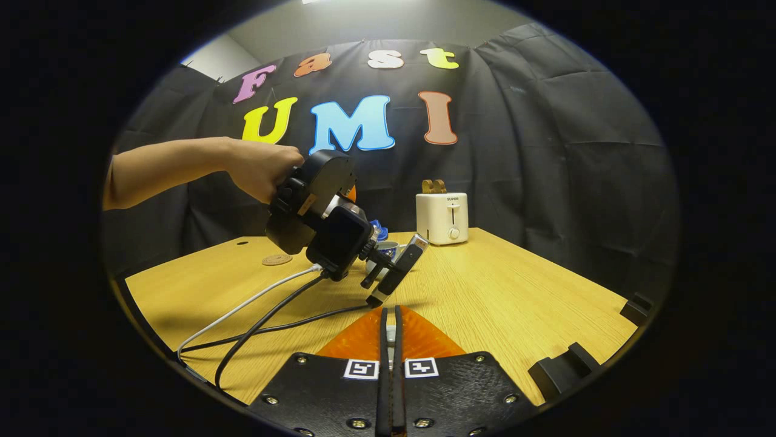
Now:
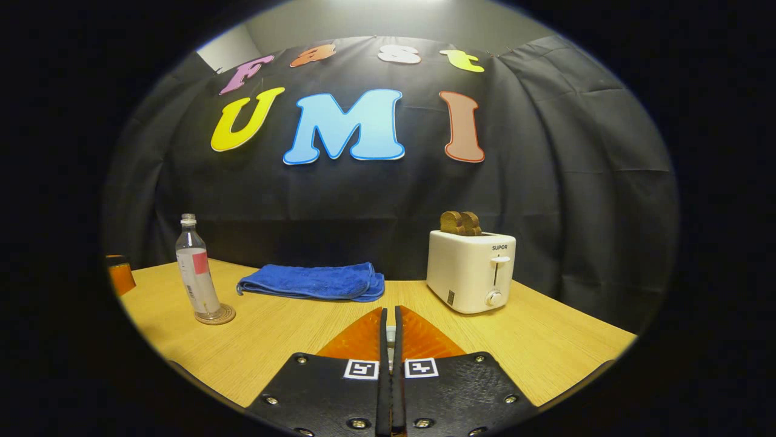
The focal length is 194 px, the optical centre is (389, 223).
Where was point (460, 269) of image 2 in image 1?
[430, 214]
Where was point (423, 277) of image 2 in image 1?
[415, 228]
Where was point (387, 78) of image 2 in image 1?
[377, 83]
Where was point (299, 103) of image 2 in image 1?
[313, 110]
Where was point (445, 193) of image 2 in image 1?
[428, 169]
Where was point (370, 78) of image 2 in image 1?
[364, 84]
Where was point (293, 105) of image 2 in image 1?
[308, 112]
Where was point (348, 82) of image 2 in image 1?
[348, 89]
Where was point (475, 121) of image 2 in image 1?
[449, 112]
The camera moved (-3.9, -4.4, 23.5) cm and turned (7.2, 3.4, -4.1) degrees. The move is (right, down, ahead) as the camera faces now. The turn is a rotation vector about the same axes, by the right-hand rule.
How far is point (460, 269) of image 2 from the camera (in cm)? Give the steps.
Match in image 1: (430, 214)
Lens distortion: too large to triangulate
Depth by eye ≈ 31.4 cm
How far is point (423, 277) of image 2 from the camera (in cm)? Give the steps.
Match in image 1: (415, 228)
Lens distortion: too large to triangulate
Depth by eye ≈ 52.6 cm
